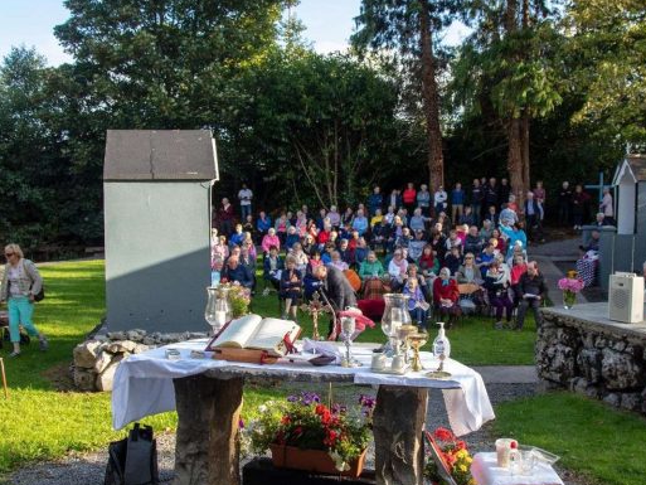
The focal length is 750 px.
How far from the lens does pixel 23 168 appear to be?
30.1 meters

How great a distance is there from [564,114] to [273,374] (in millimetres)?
23231

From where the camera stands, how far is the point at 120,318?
10906 mm

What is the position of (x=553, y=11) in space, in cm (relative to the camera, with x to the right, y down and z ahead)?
(677, -676, 2198)

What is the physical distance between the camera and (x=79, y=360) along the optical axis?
9495 mm

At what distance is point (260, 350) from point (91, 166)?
25721 millimetres

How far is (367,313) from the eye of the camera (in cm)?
1420

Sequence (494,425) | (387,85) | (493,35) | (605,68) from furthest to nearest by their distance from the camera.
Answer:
(387,85), (493,35), (605,68), (494,425)

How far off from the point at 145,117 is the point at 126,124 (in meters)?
0.74

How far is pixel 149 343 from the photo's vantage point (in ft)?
32.9

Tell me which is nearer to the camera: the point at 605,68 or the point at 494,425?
the point at 494,425

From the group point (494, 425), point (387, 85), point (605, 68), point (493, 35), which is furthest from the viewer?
point (387, 85)

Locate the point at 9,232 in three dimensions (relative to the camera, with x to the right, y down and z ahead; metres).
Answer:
(-11.87, -0.37, 29.27)

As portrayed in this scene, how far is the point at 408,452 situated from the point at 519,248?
35.0 feet

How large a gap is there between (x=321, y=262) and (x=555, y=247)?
896 cm

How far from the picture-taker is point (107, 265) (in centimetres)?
1089

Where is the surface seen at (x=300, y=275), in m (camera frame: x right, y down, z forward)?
(-0.44, 0.65, 14.84)

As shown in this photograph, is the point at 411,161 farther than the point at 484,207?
Yes

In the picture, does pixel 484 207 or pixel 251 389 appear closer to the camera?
pixel 251 389

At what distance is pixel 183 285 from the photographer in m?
11.0

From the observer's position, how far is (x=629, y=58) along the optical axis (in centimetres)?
1795

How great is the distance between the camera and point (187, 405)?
5147mm

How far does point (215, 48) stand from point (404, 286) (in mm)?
16178
